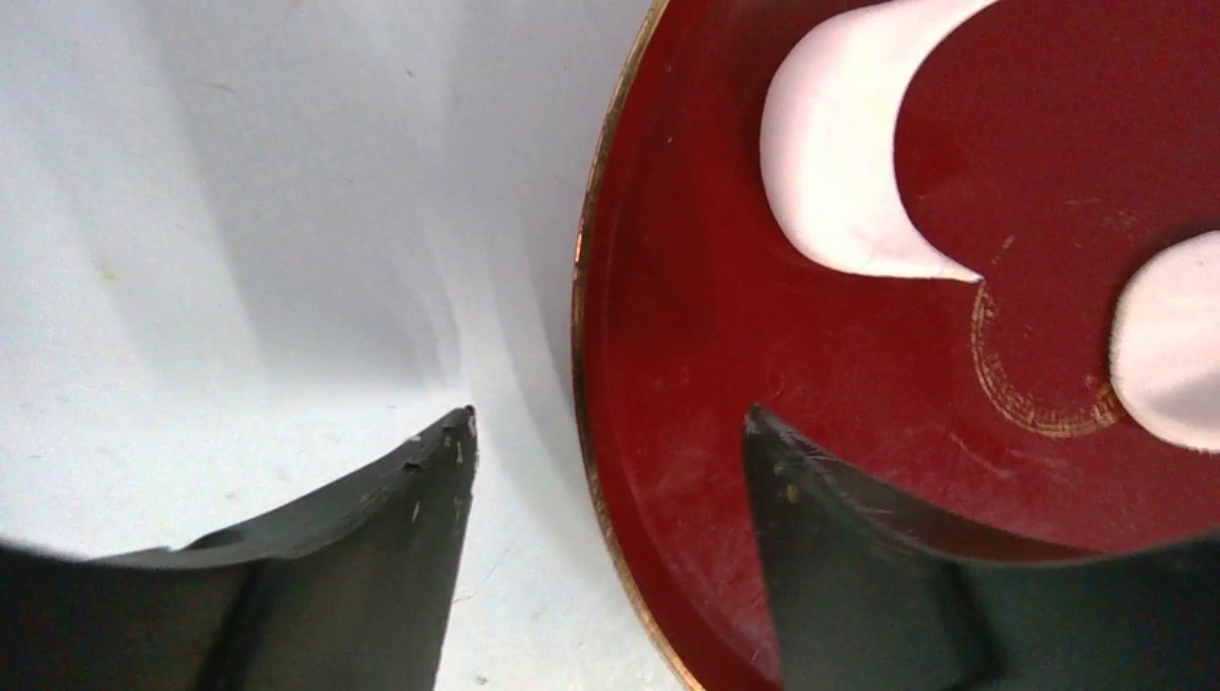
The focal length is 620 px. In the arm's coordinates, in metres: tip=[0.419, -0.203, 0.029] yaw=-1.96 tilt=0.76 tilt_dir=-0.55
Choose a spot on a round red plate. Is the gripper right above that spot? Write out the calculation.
Round red plate: pixel (938, 375)
Going straight down, the gripper lands at: (604, 418)
Offset right in the image: about 0.099 m
Offset up in the image: about 0.007 m
Image right, in the arm's axes = (cos(yaw), sin(yaw)) = (cos(-1.96), sin(-1.96)) = (-0.379, -0.925)
Image up, in the arm's axes = (-sin(yaw), cos(yaw)) = (0.925, -0.379)
Move = offset right * image right + offset up * image up = 0.099 * (-0.379, -0.925) + 0.007 * (0.925, -0.379) = (-0.031, -0.094) m
Goal = tip + move = (0.419, -0.203) + (-0.031, -0.094) = (0.388, -0.297) m
Distance to move = sqrt((-0.031)^2 + (-0.094)^2) = 0.099 m
Lined up (within 0.02 m)? 0.099 >= 0.02, so no
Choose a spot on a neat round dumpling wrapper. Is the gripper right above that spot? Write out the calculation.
Neat round dumpling wrapper: pixel (1167, 315)
Going straight down, the gripper lands at: (604, 418)
Offset right in the image: about 0.168 m
Offset up in the image: about 0.022 m
Image right, in the arm's axes = (cos(yaw), sin(yaw)) = (cos(-1.96), sin(-1.96)) = (-0.379, -0.925)
Image up, in the arm's axes = (-sin(yaw), cos(yaw)) = (0.925, -0.379)
Move = offset right * image right + offset up * image up = 0.168 * (-0.379, -0.925) + 0.022 * (0.925, -0.379) = (-0.043, -0.164) m
Goal = tip + move = (0.419, -0.203) + (-0.043, -0.164) = (0.376, -0.367) m
Distance to move = sqrt((-0.043)^2 + (-0.164)^2) = 0.170 m
Lined up (within 0.02 m)? 0.170 >= 0.02, so no
